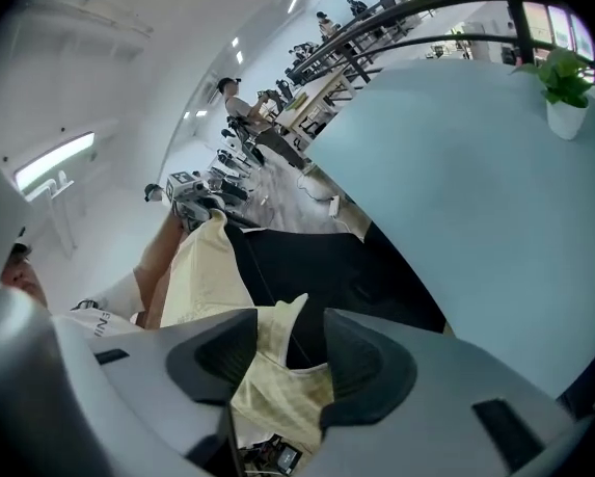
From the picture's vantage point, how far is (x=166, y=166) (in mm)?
2680

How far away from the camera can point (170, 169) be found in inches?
108.94

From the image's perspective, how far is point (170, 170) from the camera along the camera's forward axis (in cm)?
278.6

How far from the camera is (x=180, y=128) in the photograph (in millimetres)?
2189

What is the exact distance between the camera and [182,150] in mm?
2523

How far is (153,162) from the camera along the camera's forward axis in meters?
2.51

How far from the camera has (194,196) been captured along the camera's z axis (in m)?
0.34

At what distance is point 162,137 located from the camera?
2.21m

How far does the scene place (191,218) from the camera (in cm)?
33.5
